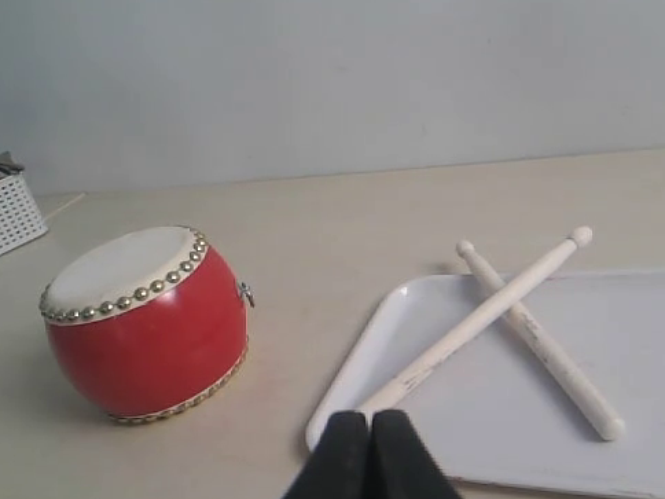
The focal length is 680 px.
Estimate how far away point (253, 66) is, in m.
0.771
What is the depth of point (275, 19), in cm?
72.2
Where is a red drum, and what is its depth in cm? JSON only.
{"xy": [143, 314], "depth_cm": 43.9}
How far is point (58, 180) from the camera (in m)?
1.061
